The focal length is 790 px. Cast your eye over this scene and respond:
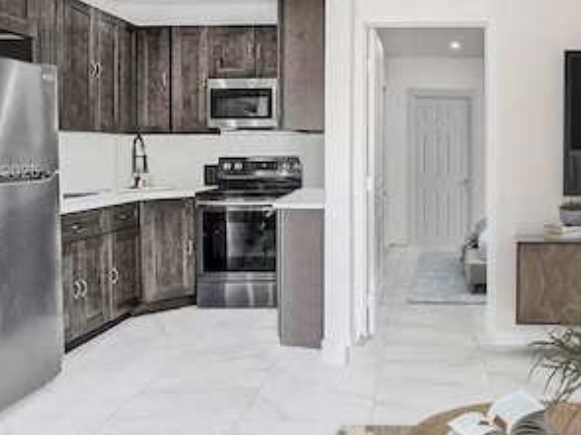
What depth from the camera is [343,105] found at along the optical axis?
446 centimetres

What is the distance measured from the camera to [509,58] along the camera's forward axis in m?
4.69

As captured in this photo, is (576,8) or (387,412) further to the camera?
(576,8)

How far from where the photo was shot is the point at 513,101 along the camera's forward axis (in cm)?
470

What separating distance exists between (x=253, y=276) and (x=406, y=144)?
13.1ft

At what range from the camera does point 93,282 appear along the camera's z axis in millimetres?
5369

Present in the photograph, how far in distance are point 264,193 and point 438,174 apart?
13.0 feet

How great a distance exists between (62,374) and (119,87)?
8.29ft

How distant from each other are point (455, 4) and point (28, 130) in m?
2.51

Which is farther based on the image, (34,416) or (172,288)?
(172,288)

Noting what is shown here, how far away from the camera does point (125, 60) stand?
6.41 m

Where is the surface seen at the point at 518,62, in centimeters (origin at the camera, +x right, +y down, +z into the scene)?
(140, -96, 468)

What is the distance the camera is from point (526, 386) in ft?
13.1

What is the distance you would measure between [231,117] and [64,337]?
7.37 feet

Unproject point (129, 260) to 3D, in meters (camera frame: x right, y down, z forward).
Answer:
(-1.12, 0.30, 5.91)

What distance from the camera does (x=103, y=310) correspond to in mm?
5551

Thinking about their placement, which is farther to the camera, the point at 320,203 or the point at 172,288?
the point at 172,288

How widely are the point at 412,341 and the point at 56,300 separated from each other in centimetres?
211

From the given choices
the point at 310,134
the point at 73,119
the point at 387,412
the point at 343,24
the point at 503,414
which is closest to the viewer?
the point at 503,414

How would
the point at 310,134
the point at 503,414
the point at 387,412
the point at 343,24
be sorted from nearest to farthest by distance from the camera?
1. the point at 503,414
2. the point at 387,412
3. the point at 343,24
4. the point at 310,134

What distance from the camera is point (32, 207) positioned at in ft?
13.5

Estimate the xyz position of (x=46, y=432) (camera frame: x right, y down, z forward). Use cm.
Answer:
(-105, 94, 376)

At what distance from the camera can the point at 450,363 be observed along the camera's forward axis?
4519 mm
